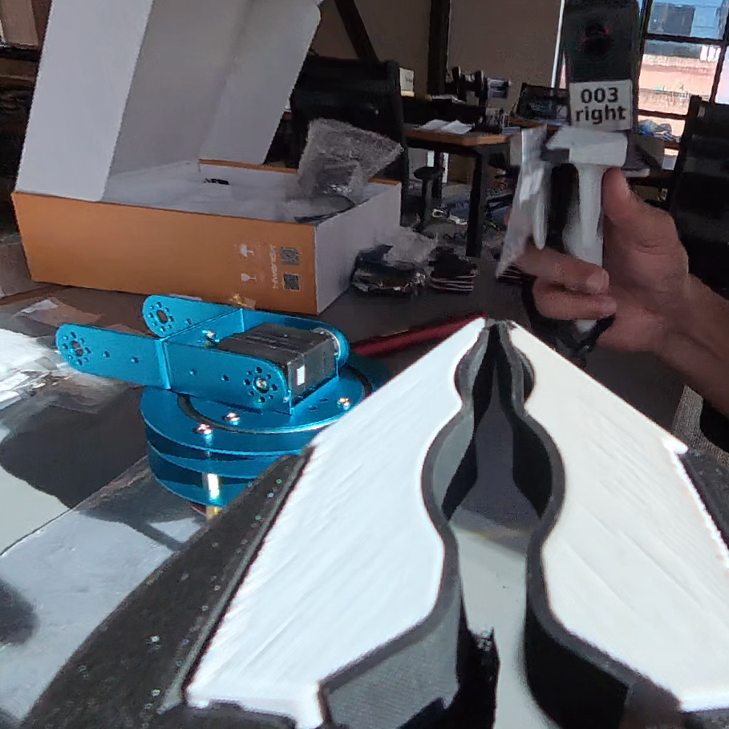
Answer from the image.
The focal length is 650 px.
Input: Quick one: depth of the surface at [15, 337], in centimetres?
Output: 58 cm
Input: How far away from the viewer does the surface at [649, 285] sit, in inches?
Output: 15 in
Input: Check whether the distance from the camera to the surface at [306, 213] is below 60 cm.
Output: Nope
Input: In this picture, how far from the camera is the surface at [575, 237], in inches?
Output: 14 in
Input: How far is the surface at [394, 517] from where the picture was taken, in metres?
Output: 0.08 m
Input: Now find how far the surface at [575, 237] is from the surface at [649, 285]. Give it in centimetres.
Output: 6 cm
